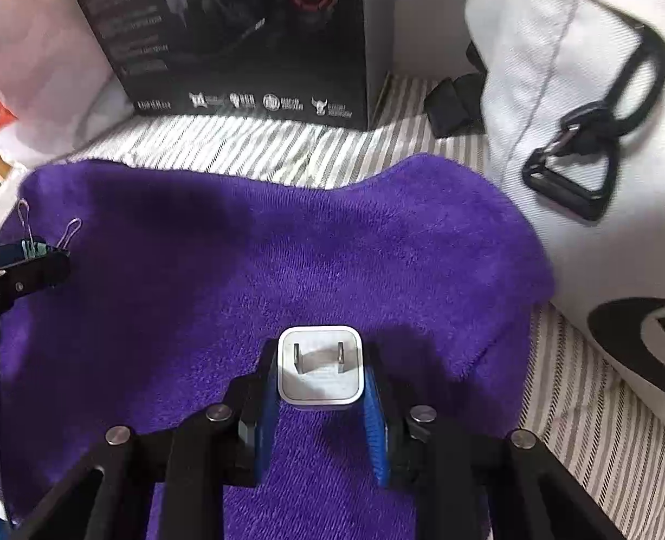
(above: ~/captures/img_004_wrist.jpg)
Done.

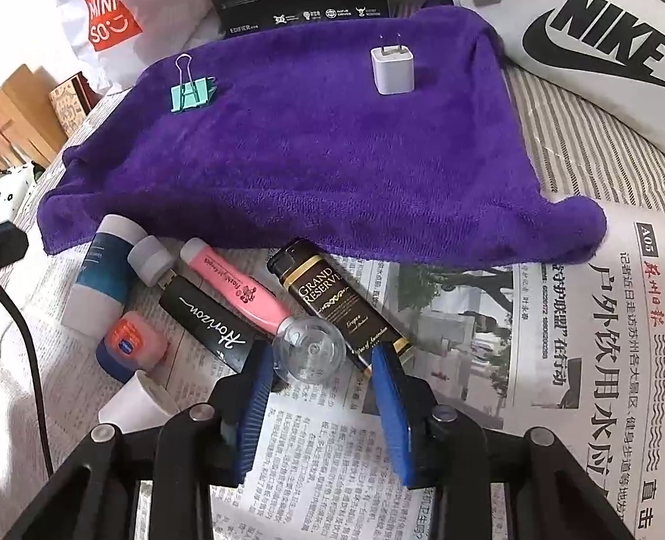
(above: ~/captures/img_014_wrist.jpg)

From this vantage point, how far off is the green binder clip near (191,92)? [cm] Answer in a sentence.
The depth is 25.4 cm.
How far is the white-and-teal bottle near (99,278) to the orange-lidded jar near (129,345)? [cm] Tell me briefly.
Approximately 4.6 cm.
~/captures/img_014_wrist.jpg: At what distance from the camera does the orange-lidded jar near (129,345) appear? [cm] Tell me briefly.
Close to 14.3 cm.
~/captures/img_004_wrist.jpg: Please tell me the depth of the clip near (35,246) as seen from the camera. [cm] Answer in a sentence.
It's about 14.7 cm away.
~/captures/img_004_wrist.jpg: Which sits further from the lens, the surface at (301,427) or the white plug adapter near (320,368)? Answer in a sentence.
The surface at (301,427) is the more distant one.
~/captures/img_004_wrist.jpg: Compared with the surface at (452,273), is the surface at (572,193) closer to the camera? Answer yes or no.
Yes.
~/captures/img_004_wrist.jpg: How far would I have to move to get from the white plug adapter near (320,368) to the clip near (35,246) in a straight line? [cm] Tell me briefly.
Roughly 19.3 cm in a straight line.
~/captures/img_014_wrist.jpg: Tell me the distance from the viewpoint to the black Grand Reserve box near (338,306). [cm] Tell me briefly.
14.3 cm or so.
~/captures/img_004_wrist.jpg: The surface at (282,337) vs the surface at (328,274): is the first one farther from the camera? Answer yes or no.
No.
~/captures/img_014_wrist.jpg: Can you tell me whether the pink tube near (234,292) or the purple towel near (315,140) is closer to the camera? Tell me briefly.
Looks like the pink tube.
